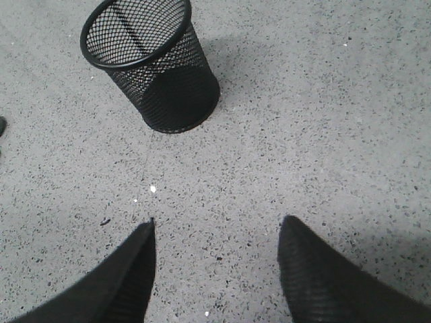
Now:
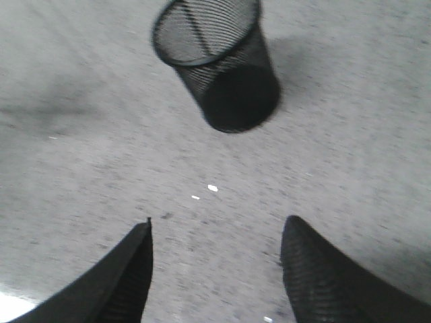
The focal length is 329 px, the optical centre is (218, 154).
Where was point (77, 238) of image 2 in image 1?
[10, 253]
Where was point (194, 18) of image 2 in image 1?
[127, 20]
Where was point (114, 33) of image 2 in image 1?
[52, 38]
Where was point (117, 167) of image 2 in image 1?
[53, 176]
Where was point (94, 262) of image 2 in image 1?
[29, 277]
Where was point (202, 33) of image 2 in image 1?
[135, 35]
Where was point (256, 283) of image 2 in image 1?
[197, 283]
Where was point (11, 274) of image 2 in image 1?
out of view
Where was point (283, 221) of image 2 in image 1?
[222, 218]
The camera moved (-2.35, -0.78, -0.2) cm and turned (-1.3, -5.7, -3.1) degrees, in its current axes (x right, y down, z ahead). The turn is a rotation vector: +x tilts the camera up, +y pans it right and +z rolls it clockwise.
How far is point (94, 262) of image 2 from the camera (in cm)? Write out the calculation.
In image 1: (29, 277)
Lens distortion: small
With the camera's turn undone = (29, 277) rotated by (1.3, 5.7, 3.1) degrees = (66, 254)
Disparity in x = 66 - 94 = -28 px
Pixels from centre = 66 - 218 = -152 px
Depth = (focal length * move right - pixels from centre * move ahead) / disparity = (329 * (-2.35) - (-152) * (-0.2)) / (-28) = (-773.15 - 30.4) / (-28) = -803.55 / (-28) = 28.7 cm
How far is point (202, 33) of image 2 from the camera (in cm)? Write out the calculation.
In image 1: (135, 35)
Lens distortion: small
With the camera's turn undone = (135, 35) rotated by (1.3, 5.7, 3.1) degrees = (175, 25)
Disparity in x = 175 - 202 = -27 px
Pixels from centre = 175 - 218 = -43 px
Depth = (focal length * move right - pixels from centre * move ahead) / disparity = (329 * (-2.35) - (-43) * (-0.2)) / (-27) = (-773.15 - 8.6) / (-27) = -781.75 / (-27) = 29.0 cm
